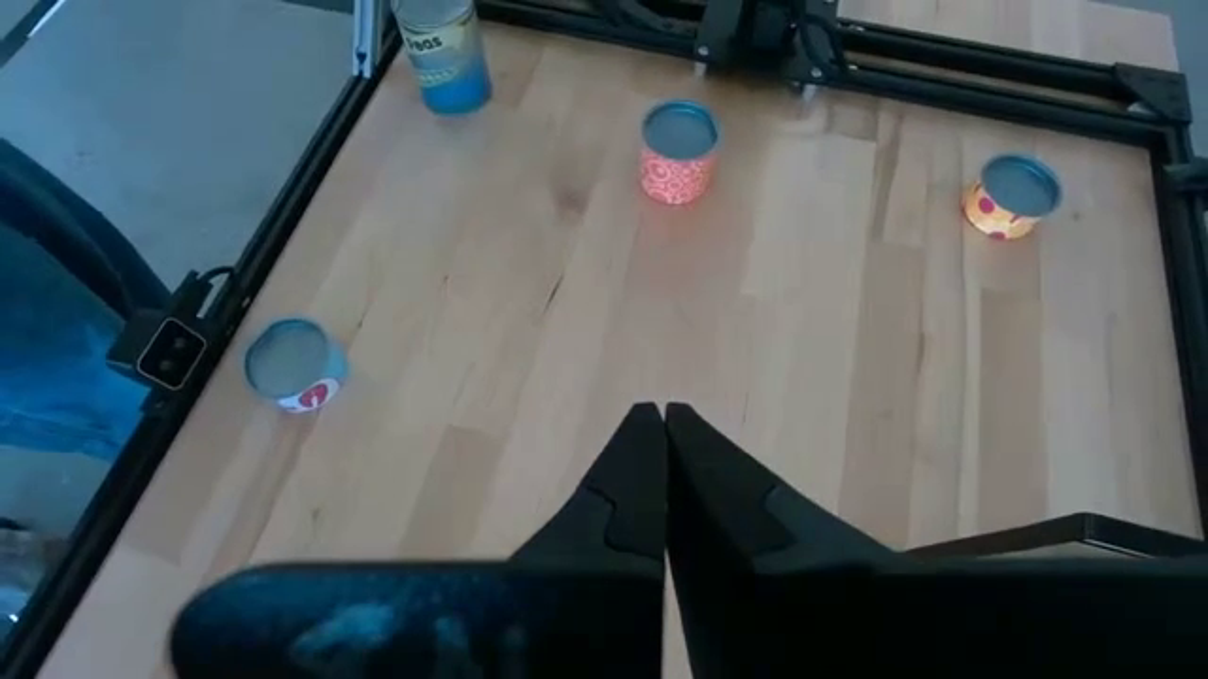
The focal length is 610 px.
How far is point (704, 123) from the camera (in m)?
0.497
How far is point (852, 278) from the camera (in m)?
0.500
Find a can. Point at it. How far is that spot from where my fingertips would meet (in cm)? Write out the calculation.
Where the fingertips would meet: at (660, 440), depth ≈ 10.9 cm
Can: at (682, 132), depth ≈ 49.5 cm
Forward = object depth - fingertip depth = 49.5 - 10.9 = 38.6 cm
Right of the fingertips ≈ 5.5 cm
Down from the fingertips ≈ -18.3 cm
Total distance = √(forward² + right² + down²) = √(38.6² + 5.5² + (-18.3)²) = 43.1 cm
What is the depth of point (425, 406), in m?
0.453
